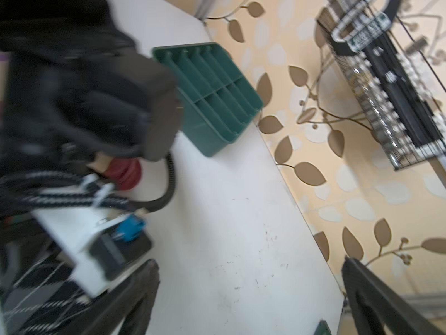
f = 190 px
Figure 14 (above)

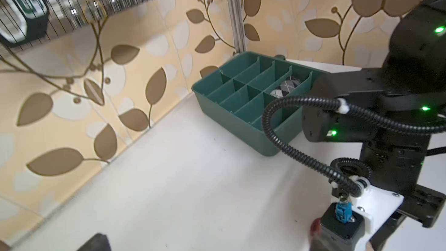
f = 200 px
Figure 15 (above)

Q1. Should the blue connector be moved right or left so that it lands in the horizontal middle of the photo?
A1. left

